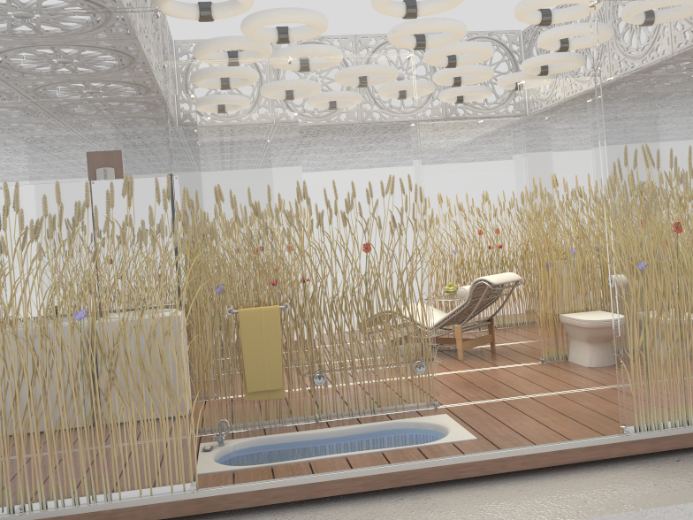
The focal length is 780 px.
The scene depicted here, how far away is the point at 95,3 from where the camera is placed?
4624 mm

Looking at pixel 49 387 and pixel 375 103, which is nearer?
pixel 49 387

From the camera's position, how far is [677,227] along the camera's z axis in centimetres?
465

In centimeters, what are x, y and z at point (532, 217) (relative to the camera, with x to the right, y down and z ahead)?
(171, -39, 714)

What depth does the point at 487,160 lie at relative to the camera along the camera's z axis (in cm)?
965

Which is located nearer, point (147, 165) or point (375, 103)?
point (147, 165)

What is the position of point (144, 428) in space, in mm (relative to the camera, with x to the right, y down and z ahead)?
(-1068, 889, 4218)

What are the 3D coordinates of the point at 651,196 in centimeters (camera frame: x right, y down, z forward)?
(182, -38, 462)

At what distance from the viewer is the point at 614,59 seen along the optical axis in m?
4.57

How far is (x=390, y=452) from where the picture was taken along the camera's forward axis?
4.73 metres

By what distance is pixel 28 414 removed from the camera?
13.6 feet

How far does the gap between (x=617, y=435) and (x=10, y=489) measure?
340cm

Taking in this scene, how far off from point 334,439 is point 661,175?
269cm

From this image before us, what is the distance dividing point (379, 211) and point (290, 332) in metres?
1.07

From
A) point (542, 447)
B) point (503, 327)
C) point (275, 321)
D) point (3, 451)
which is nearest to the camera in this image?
point (3, 451)

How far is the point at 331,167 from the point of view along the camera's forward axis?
5.59 metres

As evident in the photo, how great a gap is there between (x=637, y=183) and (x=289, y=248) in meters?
2.37

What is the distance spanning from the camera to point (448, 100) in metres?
10.5

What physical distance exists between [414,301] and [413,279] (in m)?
0.15

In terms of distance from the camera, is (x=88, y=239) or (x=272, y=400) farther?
(x=272, y=400)

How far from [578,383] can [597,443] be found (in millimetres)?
1625

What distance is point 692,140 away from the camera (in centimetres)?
466

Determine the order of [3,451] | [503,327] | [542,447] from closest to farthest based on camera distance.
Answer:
[3,451], [542,447], [503,327]
